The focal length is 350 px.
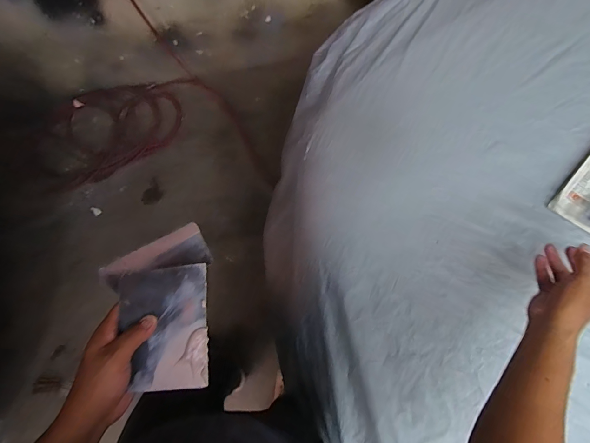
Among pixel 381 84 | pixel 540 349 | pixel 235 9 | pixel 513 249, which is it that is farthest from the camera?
pixel 235 9

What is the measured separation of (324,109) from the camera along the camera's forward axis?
2.833 ft

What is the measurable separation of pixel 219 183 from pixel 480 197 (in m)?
1.28

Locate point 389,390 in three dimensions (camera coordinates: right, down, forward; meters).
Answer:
(0.173, 0.310, 0.636)

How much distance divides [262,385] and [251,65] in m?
1.47

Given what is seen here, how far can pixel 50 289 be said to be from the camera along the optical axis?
1.54 m

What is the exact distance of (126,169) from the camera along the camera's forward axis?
1.69 m

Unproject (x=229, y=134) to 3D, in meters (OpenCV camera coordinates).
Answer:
(-0.336, -0.447, 1.776)

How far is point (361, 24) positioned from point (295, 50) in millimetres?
835

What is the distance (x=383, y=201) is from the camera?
72.7 centimetres

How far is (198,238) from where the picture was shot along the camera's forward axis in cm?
49.5

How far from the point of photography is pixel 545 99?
686 mm

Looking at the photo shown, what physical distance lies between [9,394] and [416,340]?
1594 mm

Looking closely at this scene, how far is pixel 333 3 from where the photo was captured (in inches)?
59.32

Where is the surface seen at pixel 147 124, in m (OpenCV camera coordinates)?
(-0.749, -0.491, 1.762)

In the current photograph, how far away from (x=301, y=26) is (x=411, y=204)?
124.3cm

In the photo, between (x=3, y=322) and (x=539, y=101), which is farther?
(x=3, y=322)

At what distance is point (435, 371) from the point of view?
2.030ft

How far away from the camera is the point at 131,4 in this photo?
53.66 inches

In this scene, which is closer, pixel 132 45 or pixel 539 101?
pixel 539 101

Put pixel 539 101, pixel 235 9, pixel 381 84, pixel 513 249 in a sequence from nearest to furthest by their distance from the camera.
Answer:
pixel 513 249 → pixel 539 101 → pixel 381 84 → pixel 235 9

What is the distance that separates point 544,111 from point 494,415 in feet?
1.88

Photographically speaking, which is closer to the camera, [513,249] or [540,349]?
[540,349]
